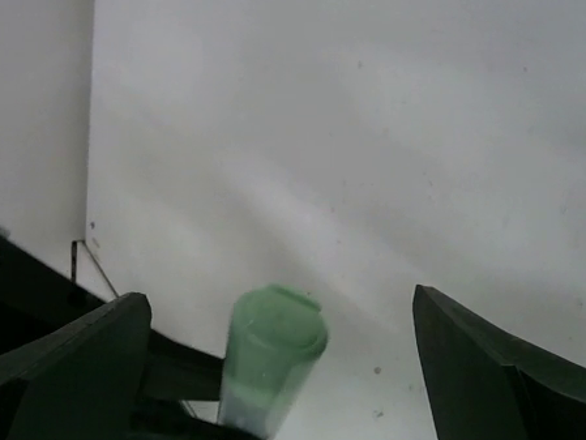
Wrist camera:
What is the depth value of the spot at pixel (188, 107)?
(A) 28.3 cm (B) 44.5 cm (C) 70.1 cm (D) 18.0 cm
B
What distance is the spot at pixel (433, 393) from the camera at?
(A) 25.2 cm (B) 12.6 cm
B
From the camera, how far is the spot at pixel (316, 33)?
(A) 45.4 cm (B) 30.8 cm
B
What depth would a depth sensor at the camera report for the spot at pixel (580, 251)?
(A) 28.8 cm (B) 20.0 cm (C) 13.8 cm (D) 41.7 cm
B
